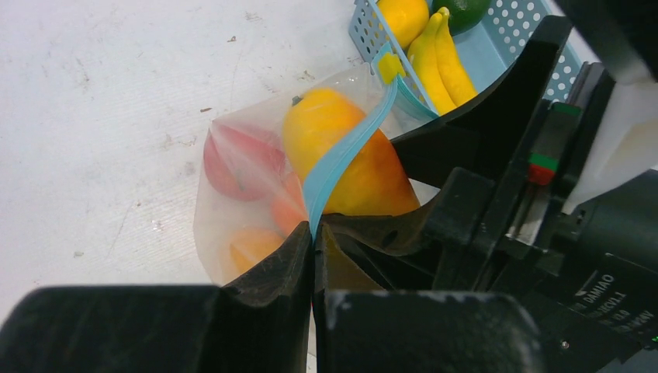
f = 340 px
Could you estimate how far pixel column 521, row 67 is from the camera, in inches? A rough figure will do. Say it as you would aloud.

Five inches

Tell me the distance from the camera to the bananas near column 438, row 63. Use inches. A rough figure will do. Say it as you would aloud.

Sixteen inches

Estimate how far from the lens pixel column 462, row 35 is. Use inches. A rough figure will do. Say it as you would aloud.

Eighteen inches

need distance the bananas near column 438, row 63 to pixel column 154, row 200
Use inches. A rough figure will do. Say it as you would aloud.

Fourteen inches

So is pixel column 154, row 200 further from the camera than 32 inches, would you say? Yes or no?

No

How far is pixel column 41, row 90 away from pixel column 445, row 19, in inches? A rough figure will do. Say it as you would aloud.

Seventeen inches

